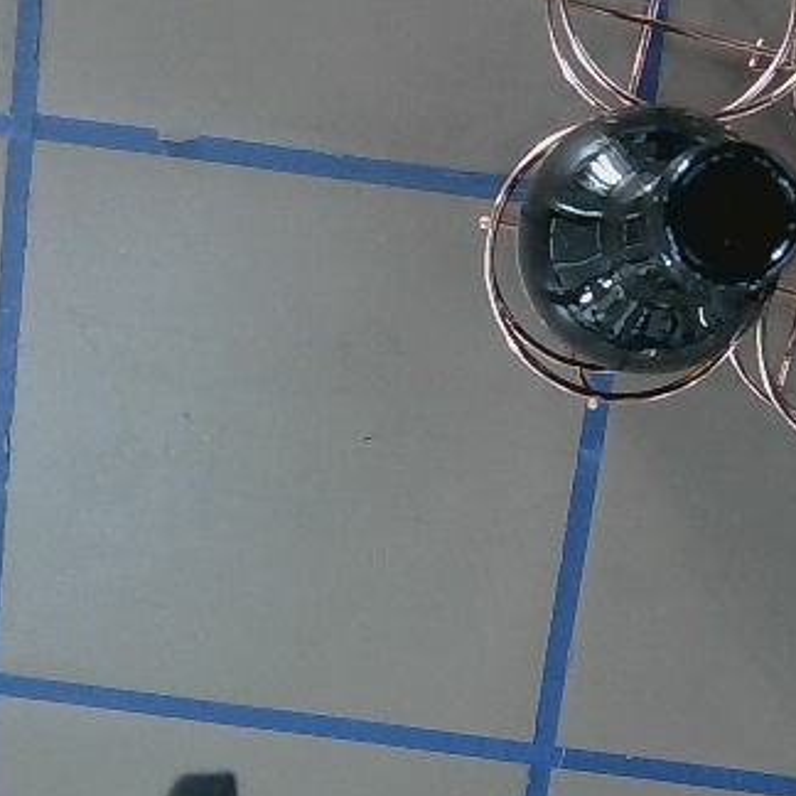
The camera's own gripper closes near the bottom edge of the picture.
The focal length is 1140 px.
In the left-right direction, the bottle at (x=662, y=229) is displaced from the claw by 2 cm right.
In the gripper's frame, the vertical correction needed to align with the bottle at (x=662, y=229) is 8 cm up.
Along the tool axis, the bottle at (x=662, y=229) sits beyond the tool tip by 5 cm.
